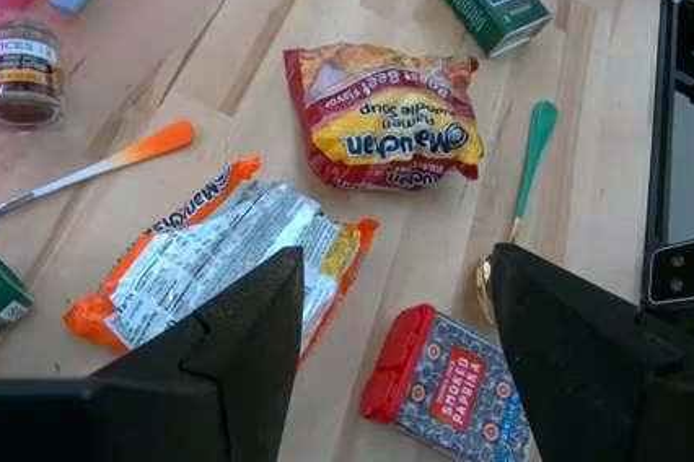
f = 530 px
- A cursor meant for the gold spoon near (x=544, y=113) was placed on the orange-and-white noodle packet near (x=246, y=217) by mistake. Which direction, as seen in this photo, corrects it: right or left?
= right
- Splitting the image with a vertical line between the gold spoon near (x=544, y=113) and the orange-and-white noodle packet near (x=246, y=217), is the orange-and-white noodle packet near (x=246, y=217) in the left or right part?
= left
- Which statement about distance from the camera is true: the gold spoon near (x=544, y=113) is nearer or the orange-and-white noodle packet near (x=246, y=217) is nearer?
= the orange-and-white noodle packet is nearer
